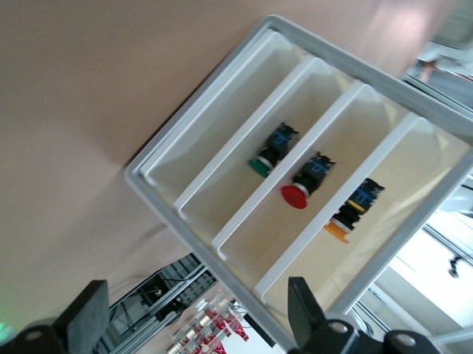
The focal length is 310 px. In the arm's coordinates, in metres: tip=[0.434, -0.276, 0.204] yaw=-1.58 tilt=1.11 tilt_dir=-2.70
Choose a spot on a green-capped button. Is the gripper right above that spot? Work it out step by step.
Green-capped button: pixel (269, 153)
Spot straight below the gripper: (29, 80)
Gap right in the image ≈ 0.198 m
Gap up in the image ≈ -0.186 m
Image right, in the arm's axes = (cos(yaw), sin(yaw)) = (cos(-1.58), sin(-1.58)) = (-0.009, -1.000)
Image up, in the arm's axes = (-sin(yaw), cos(yaw)) = (1.000, -0.009)
Move = gap right · image right + gap up · image up = 0.198 · (-0.009, -1.000) + (-0.186) · (1.000, -0.009) = (-0.188, -0.196) m
New position = tip + move = (0.434, -0.276) + (-0.188, -0.196) = (0.246, -0.472) m
Distance to move = √((-0.188)² + (-0.196)²) = 0.272 m
Lined up (within 0.02 m)? 0.272 ≥ 0.02, so no
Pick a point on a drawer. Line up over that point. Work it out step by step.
Drawer: pixel (409, 189)
Spot straight below the gripper: (29, 80)
Gap right in the image ≈ 0.325 m
Gap up in the image ≈ -0.229 m
Image right, in the arm's axes = (cos(yaw), sin(yaw)) = (cos(-1.58), sin(-1.58)) = (-0.009, -1.000)
Image up, in the arm's axes = (-sin(yaw), cos(yaw)) = (1.000, -0.009)
Move = gap right · image right + gap up · image up = 0.325 · (-0.009, -1.000) + (-0.229) · (1.000, -0.009) = (-0.232, -0.323) m
New position = tip + move = (0.434, -0.276) + (-0.232, -0.323) = (0.202, -0.599) m
Distance to move = √((-0.232)² + (-0.323)²) = 0.398 m
Already lined up (within 0.02 m)? 0.398 ≥ 0.02, so no
